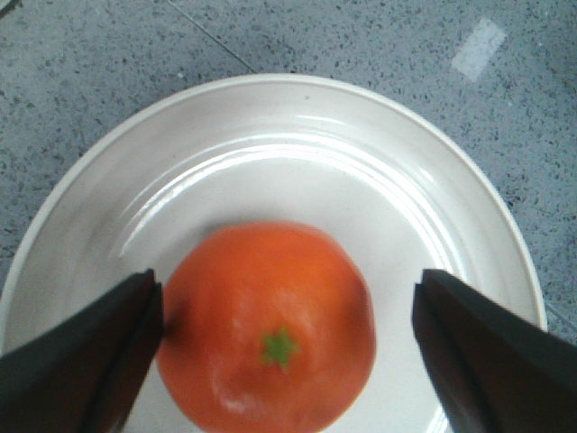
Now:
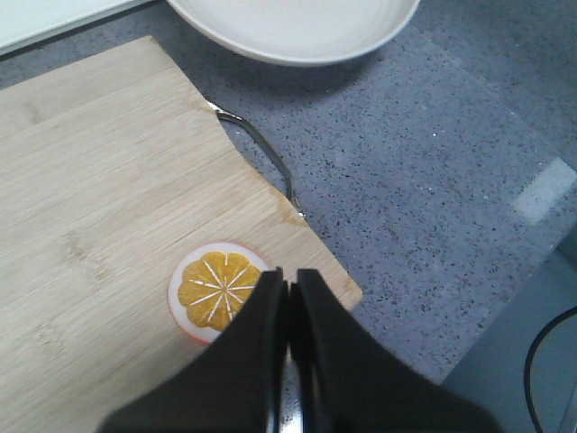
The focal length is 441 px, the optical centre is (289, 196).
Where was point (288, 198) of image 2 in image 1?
out of view
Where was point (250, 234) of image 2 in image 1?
out of view
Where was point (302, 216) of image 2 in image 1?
out of view
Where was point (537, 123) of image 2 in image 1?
[555, 283]
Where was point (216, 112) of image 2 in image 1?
out of view
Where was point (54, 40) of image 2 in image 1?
out of view
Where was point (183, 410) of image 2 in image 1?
on the gripper
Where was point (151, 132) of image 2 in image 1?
out of view
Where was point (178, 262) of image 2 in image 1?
out of view
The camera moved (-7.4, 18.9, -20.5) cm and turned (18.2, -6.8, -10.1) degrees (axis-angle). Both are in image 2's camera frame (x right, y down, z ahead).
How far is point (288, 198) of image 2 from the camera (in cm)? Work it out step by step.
Same point in image 1: out of view, so can't triangulate
Estimated depth ~ 29.6 cm
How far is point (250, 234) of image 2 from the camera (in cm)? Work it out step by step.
Same point in image 1: out of view, so can't triangulate
Estimated depth ~ 26.7 cm
